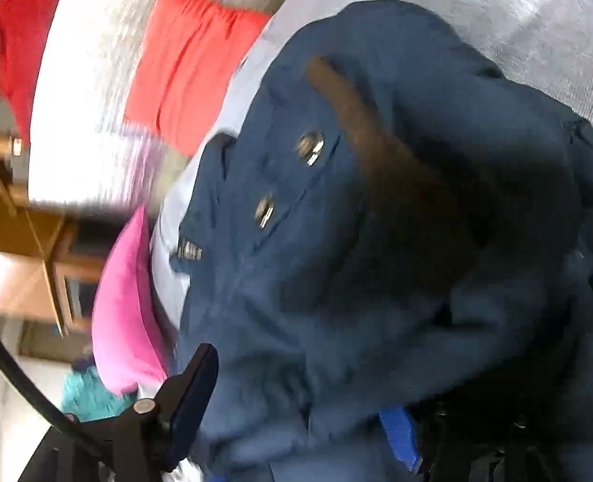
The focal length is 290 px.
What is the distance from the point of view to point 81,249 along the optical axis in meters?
0.847

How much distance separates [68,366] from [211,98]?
15.875 ft

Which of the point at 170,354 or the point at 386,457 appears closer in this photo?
the point at 386,457

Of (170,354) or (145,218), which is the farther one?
(145,218)

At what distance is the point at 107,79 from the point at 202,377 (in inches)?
36.54

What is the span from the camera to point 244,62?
0.497 metres

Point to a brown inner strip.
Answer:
(358,119)

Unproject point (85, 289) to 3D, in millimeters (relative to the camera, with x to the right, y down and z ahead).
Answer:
(-803, 161, 884)

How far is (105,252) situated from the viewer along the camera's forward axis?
0.903 m

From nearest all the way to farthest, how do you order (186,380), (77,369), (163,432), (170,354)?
(163,432) < (186,380) < (170,354) < (77,369)

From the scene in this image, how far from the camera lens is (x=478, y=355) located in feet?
0.239

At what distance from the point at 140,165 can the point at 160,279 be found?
51.6 centimetres

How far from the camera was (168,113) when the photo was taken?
65.1cm

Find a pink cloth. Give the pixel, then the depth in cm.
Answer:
(122,319), 51.9 cm

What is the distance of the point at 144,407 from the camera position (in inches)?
2.64

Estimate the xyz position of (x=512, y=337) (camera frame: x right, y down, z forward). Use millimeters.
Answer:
(67, 27, 67)

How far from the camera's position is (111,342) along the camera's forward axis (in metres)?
0.510

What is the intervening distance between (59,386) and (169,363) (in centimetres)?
430.0

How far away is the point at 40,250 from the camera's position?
2.450ft
